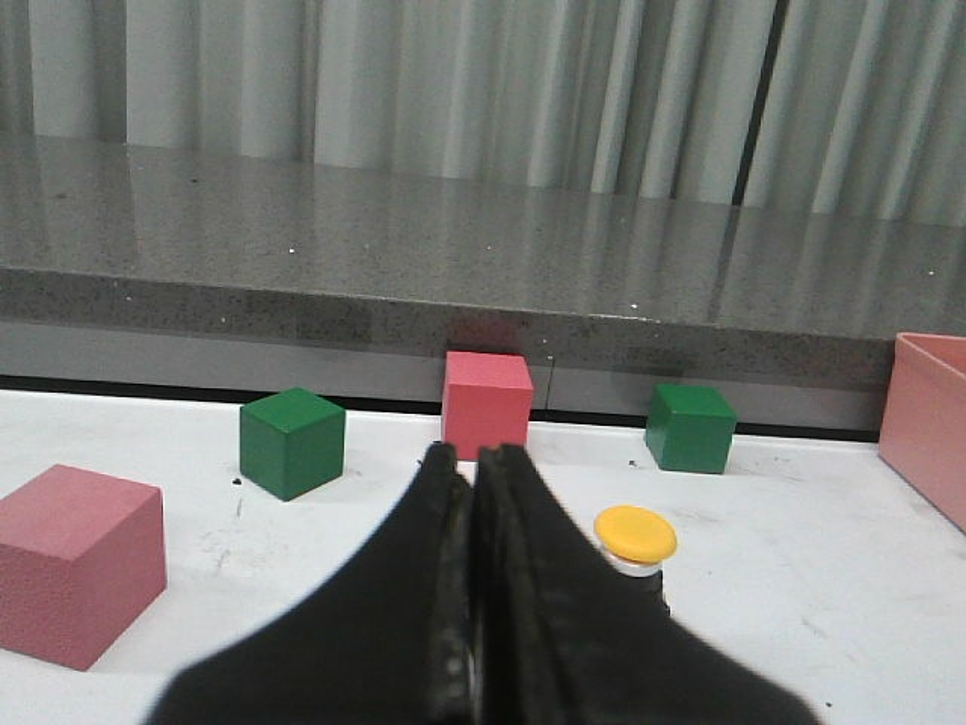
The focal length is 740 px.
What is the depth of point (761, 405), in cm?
61.4
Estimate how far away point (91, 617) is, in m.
0.321
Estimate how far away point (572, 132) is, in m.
1.182
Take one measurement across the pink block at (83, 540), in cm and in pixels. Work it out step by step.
Real span ≈ 9.1 cm
Opposite edges: (83, 470), (83, 669)
Span in the image = 669 - 470 = 199 px
